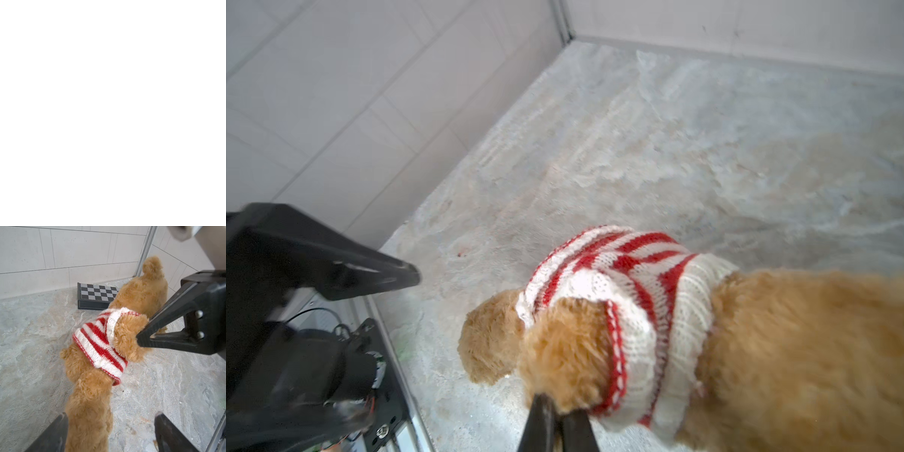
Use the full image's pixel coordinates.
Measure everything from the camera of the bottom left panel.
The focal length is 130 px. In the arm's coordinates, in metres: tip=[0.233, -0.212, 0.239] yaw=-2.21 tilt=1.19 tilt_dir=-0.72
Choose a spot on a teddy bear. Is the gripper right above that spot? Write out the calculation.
Teddy bear: pixel (77, 363)
Going straight down, the gripper lands at: (98, 434)
Error right in the image ~ -0.036 m
Error up in the image ~ 0.073 m
Image right, in the arm's axes = (cos(yaw), sin(yaw)) = (cos(-2.21), sin(-2.21)) = (-0.597, -0.803)
Image up, in the arm's axes = (-sin(yaw), cos(yaw)) = (0.803, -0.597)
Move = error right * image right + error up * image up = -0.036 * (-0.597, -0.803) + 0.073 * (0.803, -0.597) = (0.080, -0.015) m
New position = tip + move = (0.233, -0.212) + (0.080, -0.015) = (0.313, -0.227) m
Distance to move = sqrt(0.080**2 + (-0.015)**2) = 0.081 m
Lined up (within 0.02 m)? 0.081 >= 0.02, so no
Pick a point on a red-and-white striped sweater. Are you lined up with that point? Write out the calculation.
Red-and-white striped sweater: pixel (98, 341)
Going straight down, the gripper lands at: (98, 434)
Error right in the image ~ -0.011 m
Error up in the image ~ 0.085 m
Image right, in the arm's axes = (cos(yaw), sin(yaw)) = (cos(-2.21), sin(-2.21)) = (-0.597, -0.803)
Image up, in the arm's axes = (-sin(yaw), cos(yaw)) = (0.803, -0.597)
Move = error right * image right + error up * image up = -0.011 * (-0.597, -0.803) + 0.085 * (0.803, -0.597) = (0.075, -0.042) m
New position = tip + move = (0.233, -0.212) + (0.075, -0.042) = (0.308, -0.254) m
Distance to move = sqrt(0.075**2 + (-0.042)**2) = 0.086 m
Lined up (within 0.02 m)? 0.086 >= 0.02, so no
